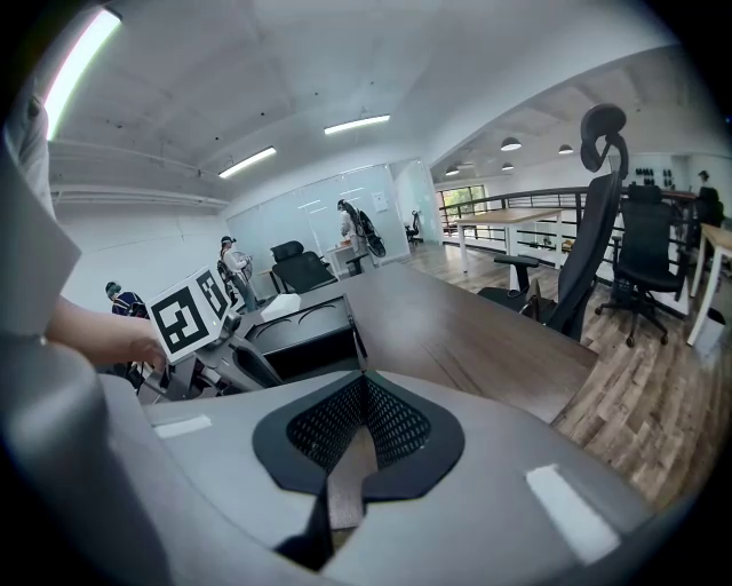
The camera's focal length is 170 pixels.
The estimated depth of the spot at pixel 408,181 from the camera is 4.28 m.
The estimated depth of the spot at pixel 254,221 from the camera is 3.60 m.
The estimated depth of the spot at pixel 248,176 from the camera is 3.26 m.
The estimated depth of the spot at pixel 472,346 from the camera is 0.24 m.
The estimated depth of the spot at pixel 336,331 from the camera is 0.27 m.
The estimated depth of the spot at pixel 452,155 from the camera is 3.04 m.
